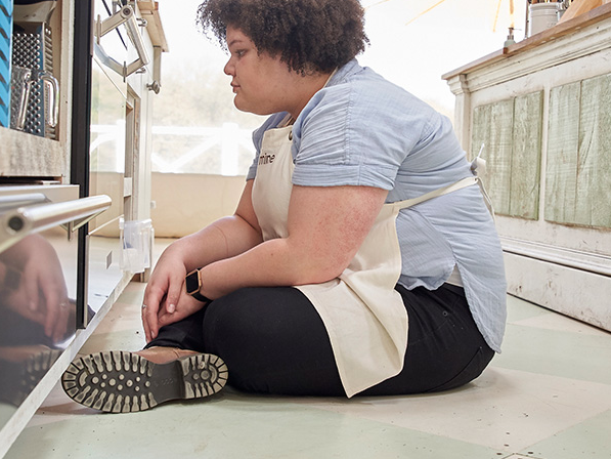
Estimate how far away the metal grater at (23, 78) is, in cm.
111.1
